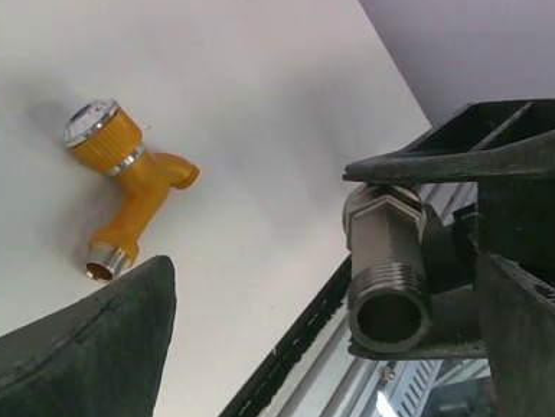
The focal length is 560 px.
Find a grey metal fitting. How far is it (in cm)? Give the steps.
Position in the image: (384, 214)
Edges: (352, 269), (423, 267)
Size in pixels = √((423 - 352)² + (269 - 267)²) = 71 px
Actual size ≈ 1.8 cm
Depth = focal length · actual size / size in pixels = 560 · 1.8 / 71 = 14.2 cm
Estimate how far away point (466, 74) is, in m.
0.782
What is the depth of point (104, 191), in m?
0.339
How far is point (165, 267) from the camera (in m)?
0.141
